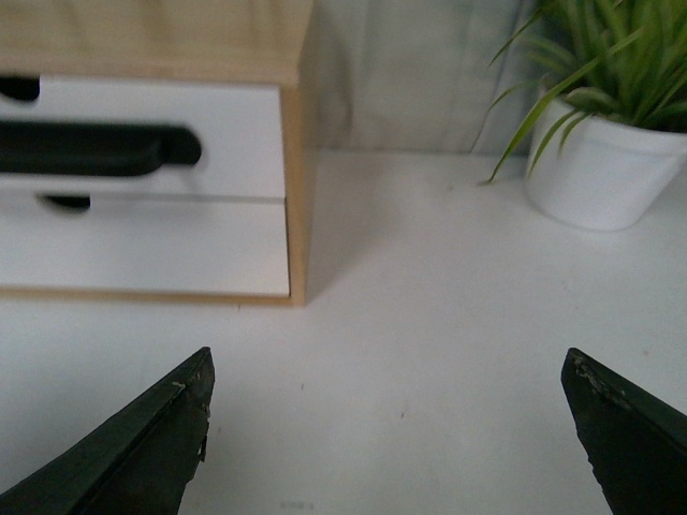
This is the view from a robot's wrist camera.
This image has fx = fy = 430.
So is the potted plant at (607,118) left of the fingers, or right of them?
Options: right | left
right
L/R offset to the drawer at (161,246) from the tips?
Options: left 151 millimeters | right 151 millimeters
left 151 millimeters
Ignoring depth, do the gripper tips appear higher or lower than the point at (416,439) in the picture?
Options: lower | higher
higher
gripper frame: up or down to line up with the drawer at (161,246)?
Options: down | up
down
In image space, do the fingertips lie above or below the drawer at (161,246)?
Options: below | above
below
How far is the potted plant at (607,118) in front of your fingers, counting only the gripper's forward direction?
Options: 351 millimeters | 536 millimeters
351 millimeters
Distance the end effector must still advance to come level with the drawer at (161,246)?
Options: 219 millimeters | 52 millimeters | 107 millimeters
219 millimeters
